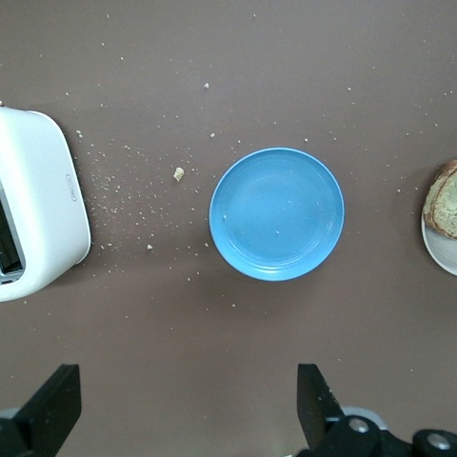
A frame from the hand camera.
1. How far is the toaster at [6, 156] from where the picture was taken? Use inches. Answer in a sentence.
From the viewpoint of this photo, the toaster at [6, 156] is 15.4 in away.
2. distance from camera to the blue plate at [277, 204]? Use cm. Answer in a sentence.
The distance from the camera to the blue plate at [277, 204] is 55.5 cm.
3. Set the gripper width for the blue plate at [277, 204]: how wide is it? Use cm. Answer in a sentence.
The width across the blue plate at [277, 204] works out to 19.7 cm.
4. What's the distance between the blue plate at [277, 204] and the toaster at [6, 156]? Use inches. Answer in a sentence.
The straight-line distance between the blue plate at [277, 204] and the toaster at [6, 156] is 14.1 in.
